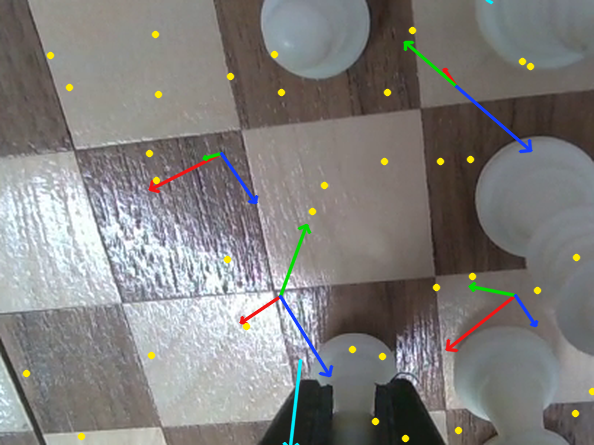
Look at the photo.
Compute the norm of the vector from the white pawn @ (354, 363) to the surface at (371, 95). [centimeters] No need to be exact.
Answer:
About 5 cm
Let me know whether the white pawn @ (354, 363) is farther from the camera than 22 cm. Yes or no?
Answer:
No
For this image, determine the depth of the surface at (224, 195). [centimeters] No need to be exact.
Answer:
About 10 cm
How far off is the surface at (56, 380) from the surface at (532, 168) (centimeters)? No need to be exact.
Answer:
About 10 cm
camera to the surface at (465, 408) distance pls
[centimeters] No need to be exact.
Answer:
About 11 cm
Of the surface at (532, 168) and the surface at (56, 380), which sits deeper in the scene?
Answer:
The surface at (56, 380)
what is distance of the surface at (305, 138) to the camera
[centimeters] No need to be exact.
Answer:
About 9 cm
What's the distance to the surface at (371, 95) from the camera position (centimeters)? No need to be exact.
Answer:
About 9 cm
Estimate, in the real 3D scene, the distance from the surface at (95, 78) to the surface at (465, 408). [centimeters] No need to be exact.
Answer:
About 9 cm
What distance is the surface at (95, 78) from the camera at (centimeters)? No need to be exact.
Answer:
About 10 cm
